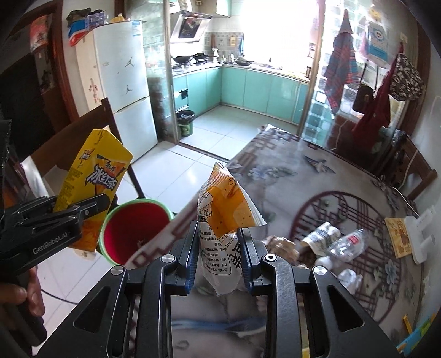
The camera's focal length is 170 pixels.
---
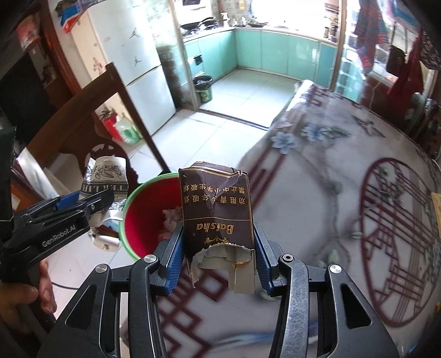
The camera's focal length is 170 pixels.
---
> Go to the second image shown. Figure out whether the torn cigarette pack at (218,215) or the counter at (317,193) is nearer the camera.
The torn cigarette pack is the nearer one.
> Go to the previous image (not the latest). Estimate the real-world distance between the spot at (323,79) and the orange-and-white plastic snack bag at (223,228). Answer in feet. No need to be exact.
I'd say 4 ft.
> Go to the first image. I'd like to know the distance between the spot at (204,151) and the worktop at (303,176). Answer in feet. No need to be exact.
roughly 5 ft
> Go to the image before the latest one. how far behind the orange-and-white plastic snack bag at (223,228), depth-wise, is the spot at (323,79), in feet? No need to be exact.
Estimated 2 ft.
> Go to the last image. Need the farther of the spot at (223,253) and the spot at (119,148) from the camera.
The spot at (119,148), it's more distant.
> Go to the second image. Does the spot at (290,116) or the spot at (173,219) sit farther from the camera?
The more distant is the spot at (173,219).
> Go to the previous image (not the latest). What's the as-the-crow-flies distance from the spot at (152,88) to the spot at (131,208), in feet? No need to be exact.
Close to 5 ft.
